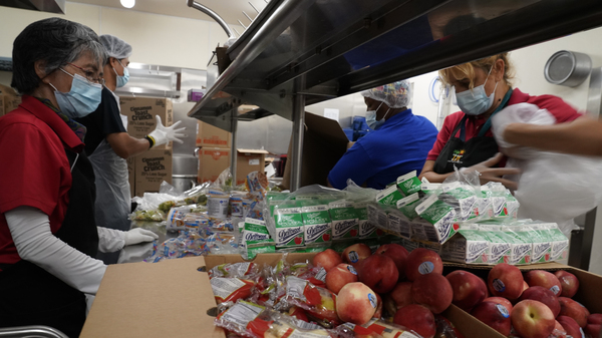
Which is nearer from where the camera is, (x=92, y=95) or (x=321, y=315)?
(x=321, y=315)

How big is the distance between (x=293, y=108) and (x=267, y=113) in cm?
95

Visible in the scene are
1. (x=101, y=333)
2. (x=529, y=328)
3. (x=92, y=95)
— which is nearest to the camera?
(x=101, y=333)

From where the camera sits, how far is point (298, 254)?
1.13 metres

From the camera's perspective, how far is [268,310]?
839mm

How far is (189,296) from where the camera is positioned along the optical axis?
84 cm

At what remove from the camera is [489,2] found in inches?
29.4

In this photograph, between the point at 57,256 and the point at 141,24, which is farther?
the point at 141,24

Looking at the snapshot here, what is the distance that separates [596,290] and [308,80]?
4.25 feet

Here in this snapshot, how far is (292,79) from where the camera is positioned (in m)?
1.52

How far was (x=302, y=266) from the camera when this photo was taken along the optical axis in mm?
1074

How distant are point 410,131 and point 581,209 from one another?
3.31 ft

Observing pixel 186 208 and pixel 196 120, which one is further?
pixel 196 120

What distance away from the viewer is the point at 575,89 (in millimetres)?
3156

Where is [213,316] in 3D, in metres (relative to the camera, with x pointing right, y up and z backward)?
(-0.20, -0.33, -0.76)

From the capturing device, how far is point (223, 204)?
85.2 inches

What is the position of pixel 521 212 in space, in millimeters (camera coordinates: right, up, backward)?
(1081, -212, -1670)

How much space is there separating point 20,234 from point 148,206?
1.56 metres

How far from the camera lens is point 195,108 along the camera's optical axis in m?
2.70

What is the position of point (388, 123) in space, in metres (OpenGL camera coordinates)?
(0.59, 0.30, -2.29)

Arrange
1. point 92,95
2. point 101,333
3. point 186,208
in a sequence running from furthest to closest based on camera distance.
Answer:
point 186,208 → point 92,95 → point 101,333

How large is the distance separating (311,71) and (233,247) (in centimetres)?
83

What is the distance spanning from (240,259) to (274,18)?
2.51 ft
